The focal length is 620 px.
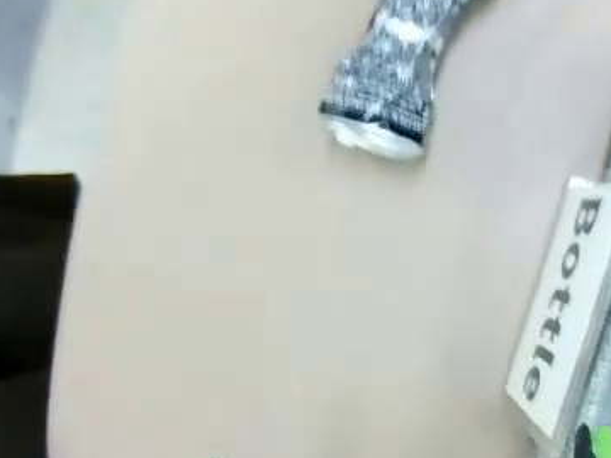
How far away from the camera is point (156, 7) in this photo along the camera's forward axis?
0.39 metres

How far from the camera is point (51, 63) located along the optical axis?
1.58 m

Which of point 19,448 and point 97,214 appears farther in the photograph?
point 19,448

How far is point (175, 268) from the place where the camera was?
14.46 inches

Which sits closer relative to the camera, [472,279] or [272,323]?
[472,279]

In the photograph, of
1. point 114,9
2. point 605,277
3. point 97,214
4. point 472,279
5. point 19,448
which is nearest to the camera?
point 605,277

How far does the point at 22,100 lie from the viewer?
1608 millimetres

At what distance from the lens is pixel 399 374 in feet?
1.04

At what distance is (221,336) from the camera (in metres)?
0.35

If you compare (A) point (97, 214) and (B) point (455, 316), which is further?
(A) point (97, 214)

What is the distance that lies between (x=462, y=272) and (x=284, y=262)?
9.9cm

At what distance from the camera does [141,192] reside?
379 millimetres

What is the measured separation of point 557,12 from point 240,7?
186 mm

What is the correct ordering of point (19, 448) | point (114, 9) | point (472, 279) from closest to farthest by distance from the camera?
point (472, 279) < point (19, 448) < point (114, 9)

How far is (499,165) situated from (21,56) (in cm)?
168.4

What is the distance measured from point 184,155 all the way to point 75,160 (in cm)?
127.6

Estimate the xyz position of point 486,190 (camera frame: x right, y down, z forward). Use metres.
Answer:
(0.092, -0.021, 0.308)

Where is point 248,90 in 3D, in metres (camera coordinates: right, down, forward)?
(-0.034, -0.082, 0.357)

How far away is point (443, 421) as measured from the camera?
30.8cm

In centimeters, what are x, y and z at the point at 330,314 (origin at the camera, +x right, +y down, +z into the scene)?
(1.3, 4.6, 33.3)

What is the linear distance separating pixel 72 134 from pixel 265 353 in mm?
1366

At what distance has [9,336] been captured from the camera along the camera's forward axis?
20.27 inches

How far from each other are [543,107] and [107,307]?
28.8 centimetres
